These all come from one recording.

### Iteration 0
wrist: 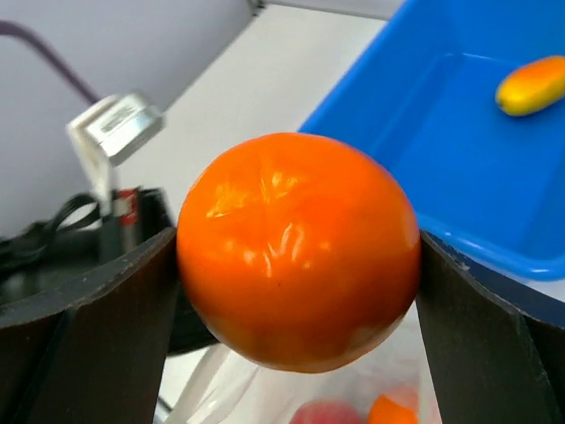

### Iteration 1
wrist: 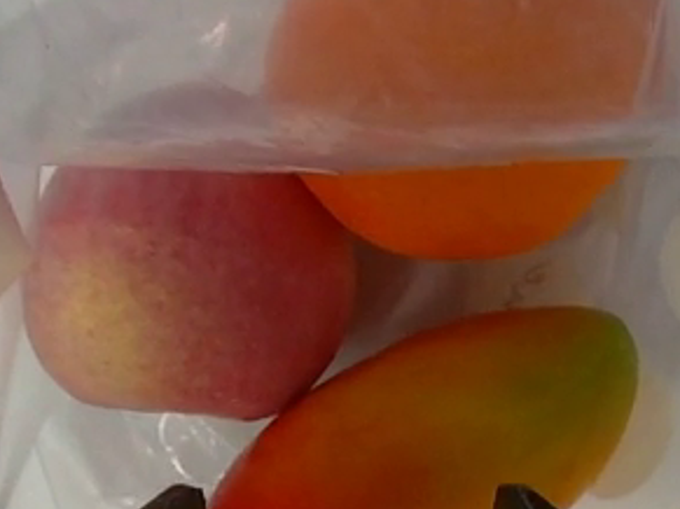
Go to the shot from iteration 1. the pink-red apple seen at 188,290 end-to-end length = 0.068 meters.
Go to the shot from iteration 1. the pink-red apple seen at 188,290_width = 0.048 meters.
